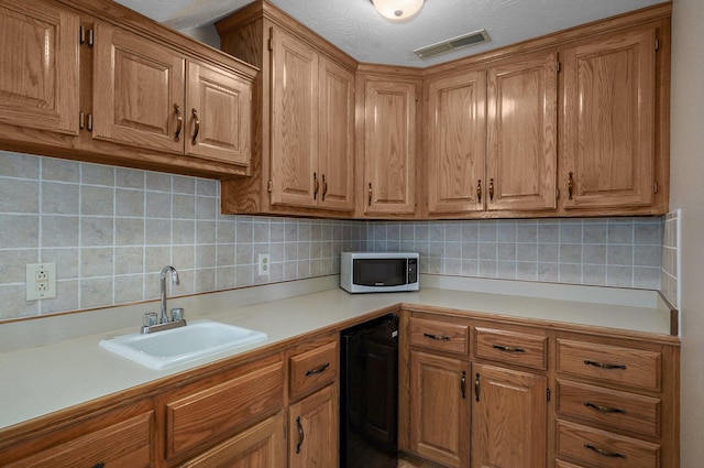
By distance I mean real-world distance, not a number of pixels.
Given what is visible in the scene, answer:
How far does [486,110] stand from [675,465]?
1.79 metres

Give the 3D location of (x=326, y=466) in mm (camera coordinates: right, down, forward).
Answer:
(-108, 972, 1587)

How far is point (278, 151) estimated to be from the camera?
1760mm

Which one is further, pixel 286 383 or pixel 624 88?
pixel 624 88

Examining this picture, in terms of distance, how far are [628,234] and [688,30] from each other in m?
1.10

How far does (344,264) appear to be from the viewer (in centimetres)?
250

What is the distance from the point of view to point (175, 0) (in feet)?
4.33

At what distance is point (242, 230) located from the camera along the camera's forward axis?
200cm

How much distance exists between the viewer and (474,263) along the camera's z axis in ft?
8.27

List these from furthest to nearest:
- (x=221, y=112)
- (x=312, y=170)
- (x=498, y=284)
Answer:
1. (x=498, y=284)
2. (x=312, y=170)
3. (x=221, y=112)

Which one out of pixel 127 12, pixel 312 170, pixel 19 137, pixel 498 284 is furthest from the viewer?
pixel 498 284

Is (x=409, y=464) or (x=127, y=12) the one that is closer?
(x=127, y=12)

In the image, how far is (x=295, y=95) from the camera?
1.85 metres

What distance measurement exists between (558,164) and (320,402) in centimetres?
162

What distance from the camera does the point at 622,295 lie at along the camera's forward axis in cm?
206

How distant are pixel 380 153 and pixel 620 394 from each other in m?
1.65

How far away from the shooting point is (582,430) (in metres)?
1.63

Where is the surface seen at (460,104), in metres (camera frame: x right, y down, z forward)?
(0.63, -0.76, 2.21)

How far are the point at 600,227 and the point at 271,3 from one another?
2.06 m

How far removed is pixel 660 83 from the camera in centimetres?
171

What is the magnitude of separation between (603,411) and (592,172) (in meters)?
1.08

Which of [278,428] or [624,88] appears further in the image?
[624,88]

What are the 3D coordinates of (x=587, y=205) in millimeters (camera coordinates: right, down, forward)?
(1156, -140, 1857)
